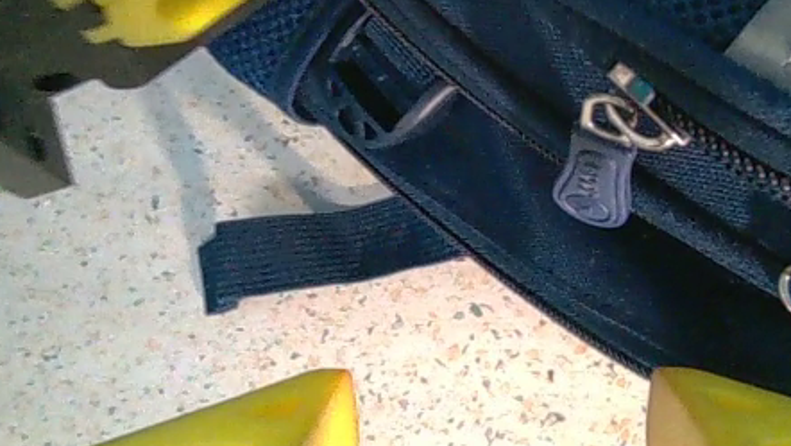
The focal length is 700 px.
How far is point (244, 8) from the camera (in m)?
0.11
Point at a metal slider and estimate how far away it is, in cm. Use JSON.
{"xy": [636, 88], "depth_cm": 10.0}
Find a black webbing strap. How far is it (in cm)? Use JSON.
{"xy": [328, 248], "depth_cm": 23.3}
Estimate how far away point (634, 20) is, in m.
0.09
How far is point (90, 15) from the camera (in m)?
0.09
